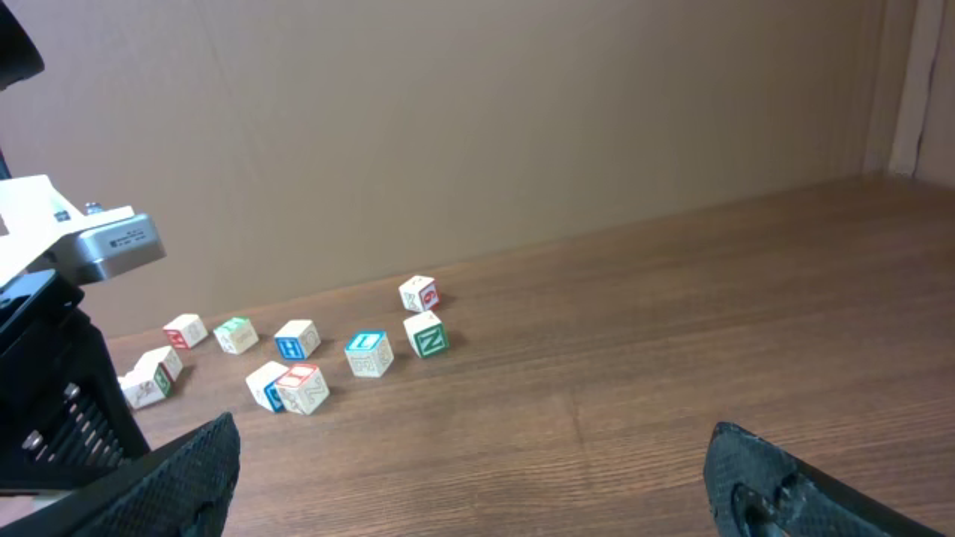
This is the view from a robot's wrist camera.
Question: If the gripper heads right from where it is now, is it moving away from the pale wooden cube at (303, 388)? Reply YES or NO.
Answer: YES.

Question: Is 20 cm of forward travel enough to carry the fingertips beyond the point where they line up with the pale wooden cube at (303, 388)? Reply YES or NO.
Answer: NO.

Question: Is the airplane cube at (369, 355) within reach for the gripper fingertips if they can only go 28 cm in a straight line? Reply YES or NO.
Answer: NO.

